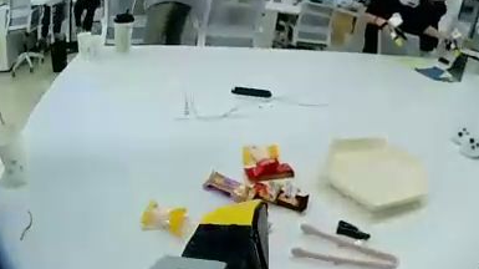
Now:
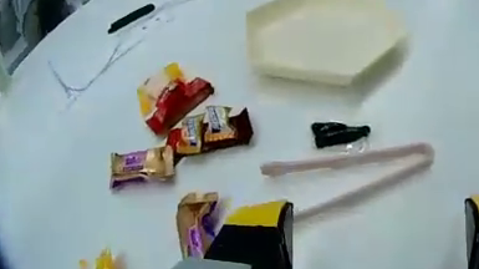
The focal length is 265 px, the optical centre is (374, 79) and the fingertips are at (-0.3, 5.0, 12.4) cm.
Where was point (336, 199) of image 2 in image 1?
[330, 257]
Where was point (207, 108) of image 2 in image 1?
[286, 183]
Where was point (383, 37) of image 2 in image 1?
[410, 191]
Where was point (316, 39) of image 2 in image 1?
[369, 175]
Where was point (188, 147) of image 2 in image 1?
[267, 196]
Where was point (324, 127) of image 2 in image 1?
[345, 224]
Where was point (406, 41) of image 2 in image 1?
[424, 198]
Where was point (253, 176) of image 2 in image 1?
[296, 228]
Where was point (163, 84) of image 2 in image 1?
[265, 155]
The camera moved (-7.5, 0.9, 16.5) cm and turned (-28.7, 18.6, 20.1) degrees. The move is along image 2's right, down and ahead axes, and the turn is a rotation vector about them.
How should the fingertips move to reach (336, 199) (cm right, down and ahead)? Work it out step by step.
Match in image 1: (330, 257)
Lens distortion: too large to triangulate
Depth: about 18.7 cm
Right of the camera: about -2.9 cm
Down from the camera: about 9.2 cm
From the fingertips = (right, down, depth) - fingertips = (-2.9, 9.2, 18.7) - (-0.3, 5.0, 12.4) = (-2.6, 4.2, 6.3) cm
Is that point where the fingertips would close? no
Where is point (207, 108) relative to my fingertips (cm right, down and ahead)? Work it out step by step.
Match in image 1: (286, 183)
Lens distortion: too large to triangulate
Depth: about 20.5 cm
Right of the camera: about -15.3 cm
Down from the camera: about 2.7 cm
From the fingertips = (right, down, depth) - fingertips = (-15.3, 2.7, 20.5) - (-0.3, 5.0, 12.4) = (-15.0, -2.3, 8.1) cm
Is that point where the fingertips would close? no
